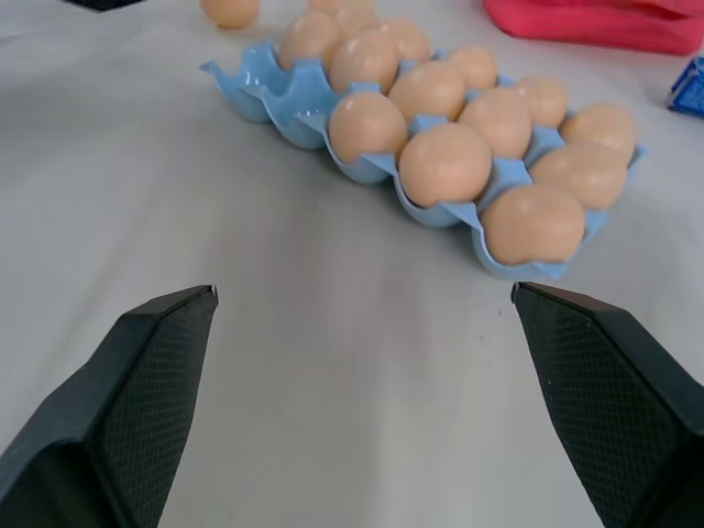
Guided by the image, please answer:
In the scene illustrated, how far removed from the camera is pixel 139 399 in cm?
6.5

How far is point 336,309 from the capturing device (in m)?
0.187

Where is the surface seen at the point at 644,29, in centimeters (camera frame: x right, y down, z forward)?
(30.1, -23.6, 43.5)

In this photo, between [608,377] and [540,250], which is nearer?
[608,377]

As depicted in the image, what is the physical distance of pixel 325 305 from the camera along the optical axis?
7.42 inches

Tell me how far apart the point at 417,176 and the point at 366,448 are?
0.384ft

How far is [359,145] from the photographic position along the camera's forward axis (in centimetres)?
21.5

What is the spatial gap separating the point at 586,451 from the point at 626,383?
1.8 cm

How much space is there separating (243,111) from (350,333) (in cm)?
16.5

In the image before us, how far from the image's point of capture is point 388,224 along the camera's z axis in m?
0.229

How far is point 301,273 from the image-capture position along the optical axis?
7.85 inches

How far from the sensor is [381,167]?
0.206 m

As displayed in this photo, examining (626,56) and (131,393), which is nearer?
(131,393)

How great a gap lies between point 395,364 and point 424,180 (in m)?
0.083

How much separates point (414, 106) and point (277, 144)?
0.086m

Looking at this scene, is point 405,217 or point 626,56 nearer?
point 405,217

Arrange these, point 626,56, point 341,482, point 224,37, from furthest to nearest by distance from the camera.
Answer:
1. point 626,56
2. point 224,37
3. point 341,482

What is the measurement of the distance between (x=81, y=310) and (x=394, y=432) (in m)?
0.134

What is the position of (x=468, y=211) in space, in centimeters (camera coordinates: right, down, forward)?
(5.4, -2.3, 19.2)

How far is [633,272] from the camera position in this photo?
22.4cm

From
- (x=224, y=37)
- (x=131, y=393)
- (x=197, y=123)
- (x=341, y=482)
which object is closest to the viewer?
(x=131, y=393)

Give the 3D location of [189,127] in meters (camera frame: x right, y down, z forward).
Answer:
(-0.100, -0.087, 0.276)

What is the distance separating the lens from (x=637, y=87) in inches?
15.25
